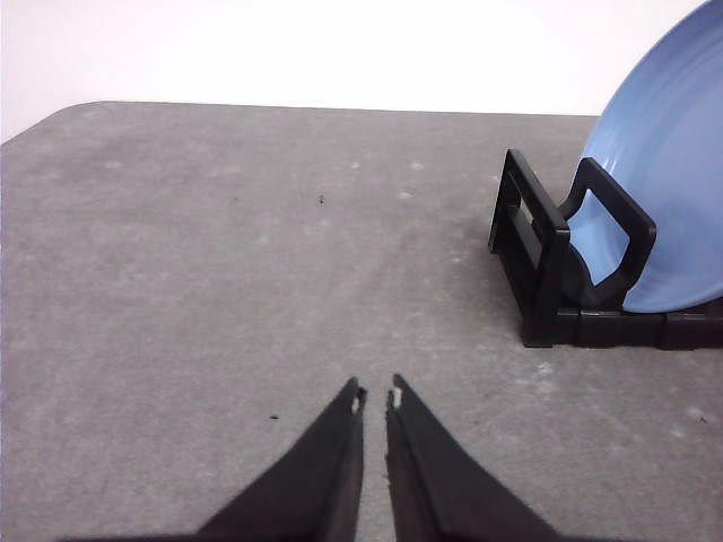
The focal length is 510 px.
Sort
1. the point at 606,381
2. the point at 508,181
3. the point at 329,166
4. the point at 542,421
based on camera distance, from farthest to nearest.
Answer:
1. the point at 329,166
2. the point at 508,181
3. the point at 606,381
4. the point at 542,421

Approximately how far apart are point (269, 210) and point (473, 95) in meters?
0.388

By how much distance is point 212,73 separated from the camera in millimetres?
684

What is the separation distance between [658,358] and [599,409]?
0.064 m

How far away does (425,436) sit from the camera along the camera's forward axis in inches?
3.74

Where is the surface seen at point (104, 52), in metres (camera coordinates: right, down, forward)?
(-0.353, -0.283, 0.670)

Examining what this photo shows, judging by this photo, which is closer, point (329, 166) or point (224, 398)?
point (224, 398)

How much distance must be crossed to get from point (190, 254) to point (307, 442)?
316 mm

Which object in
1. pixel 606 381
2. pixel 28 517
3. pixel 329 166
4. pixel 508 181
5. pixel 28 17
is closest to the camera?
pixel 28 517

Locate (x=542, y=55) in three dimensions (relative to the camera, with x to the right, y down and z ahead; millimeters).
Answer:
(216, -279, 671)

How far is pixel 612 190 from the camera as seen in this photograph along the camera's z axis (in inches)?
12.55

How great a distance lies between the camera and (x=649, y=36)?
0.658m

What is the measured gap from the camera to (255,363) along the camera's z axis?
0.288m

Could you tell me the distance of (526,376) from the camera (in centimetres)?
28.7

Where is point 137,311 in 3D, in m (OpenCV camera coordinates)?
(-0.149, 0.025, 0.322)

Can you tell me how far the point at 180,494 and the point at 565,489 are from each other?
0.168m

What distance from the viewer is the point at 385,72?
683mm

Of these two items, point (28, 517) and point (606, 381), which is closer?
point (28, 517)

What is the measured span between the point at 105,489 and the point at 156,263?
0.183m

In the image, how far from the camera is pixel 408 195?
1.573 ft

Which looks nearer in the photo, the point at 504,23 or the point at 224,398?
the point at 224,398

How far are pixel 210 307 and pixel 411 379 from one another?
0.139 m

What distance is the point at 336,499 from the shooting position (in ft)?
0.256
